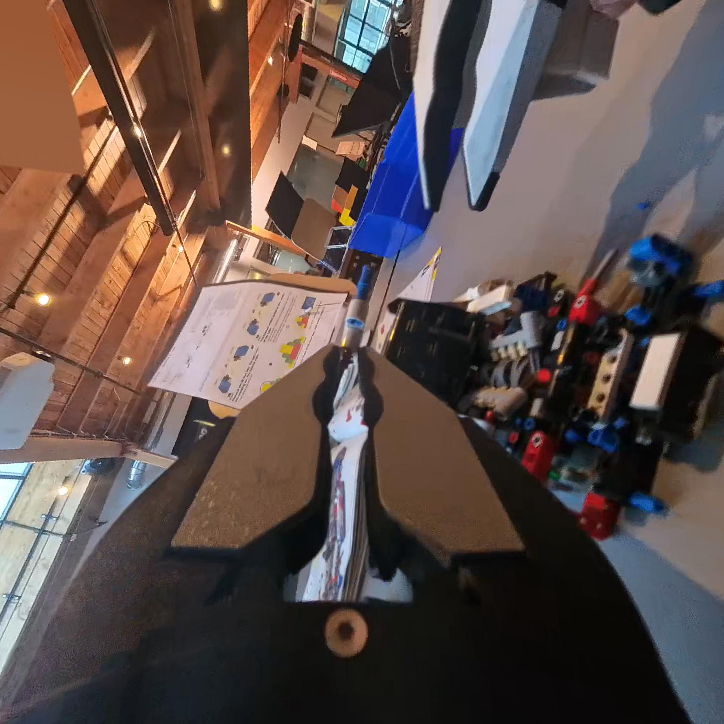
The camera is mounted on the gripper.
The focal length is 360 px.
point-to-point distance pixel (207, 542)–pixel (130, 18) (centimeters) = 549.4
pixel (130, 18) distance to camera (centimeters) = 370.9
nearer item, pixel (527, 126) vs pixel (652, 517) = pixel (652, 517)
depth to pixel (538, 222) (centimeters) = 28.2
